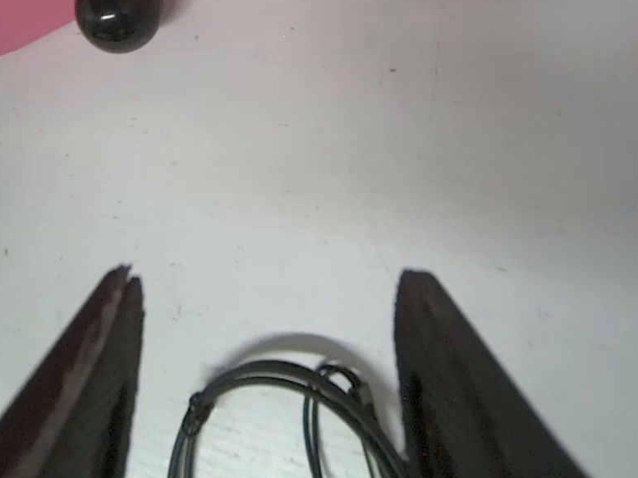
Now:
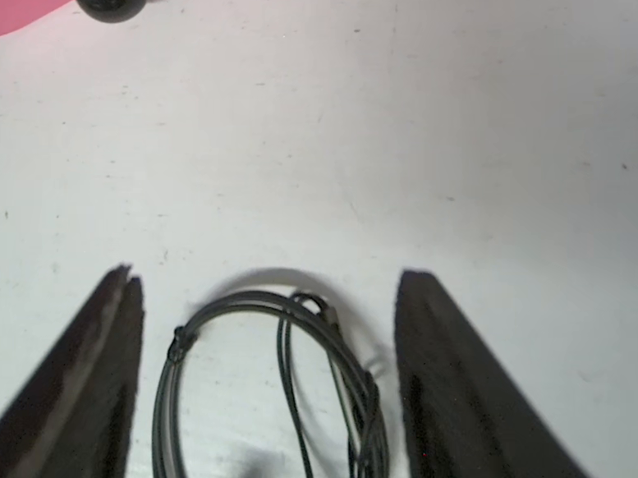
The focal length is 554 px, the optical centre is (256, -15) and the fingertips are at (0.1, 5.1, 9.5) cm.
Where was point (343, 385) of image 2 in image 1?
[376, 470]
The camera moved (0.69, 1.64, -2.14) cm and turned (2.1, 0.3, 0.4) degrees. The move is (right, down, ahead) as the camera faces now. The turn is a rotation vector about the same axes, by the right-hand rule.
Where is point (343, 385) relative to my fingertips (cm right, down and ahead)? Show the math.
In image 1: (376, 470)
Lens distortion: small
Corrected for the turn = (376, 470) rotated by (-2.1, -0.3, -0.4) degrees = (381, 506)
Parallax in y = 506 - 385 = 121 px
Pixels from centre = 506 - (-15) = 521 px
Depth = (focal length × move down - pixels from centre × move ahead) / parallax = (554 × 1.64 - 521 × (-2.14)) / 121 = (908.56 - (-1114.94)) / 121 = 2023.5 / 121 = 16.7 cm
Right of the camera ≈ 2.6 cm
Down from the camera ≈ 11.3 cm
From the fingertips = (right, down, depth) - fingertips = (2.6, 11.3, 16.7) - (0.1, 5.1, 9.5) = (2.5, 6.2, 7.2) cm
Is that point where the fingertips would close? no
